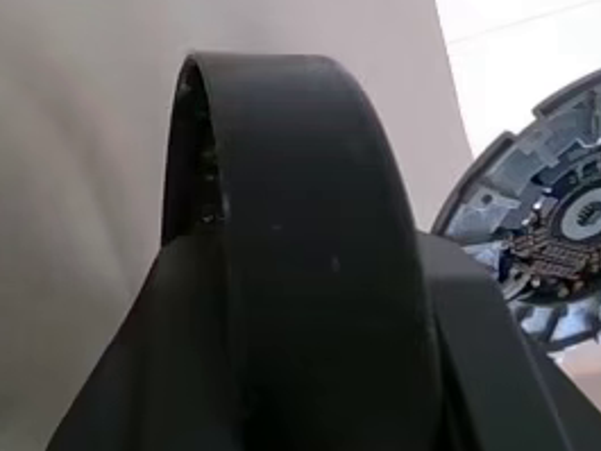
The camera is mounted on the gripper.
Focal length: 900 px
From the surface at (459, 434), how far is the surface at (259, 141)?
A: 5.7 cm
B: 2.6 cm
B
From the surface at (332, 273), how far is the surface at (85, 205)?
A: 7.1 cm
B: 4.3 cm
C: 11.9 cm
D: 2.6 cm
A
From the surface at (370, 379), how far is the surface at (511, 152)?
A: 11.3 cm
B: 7.3 cm
A
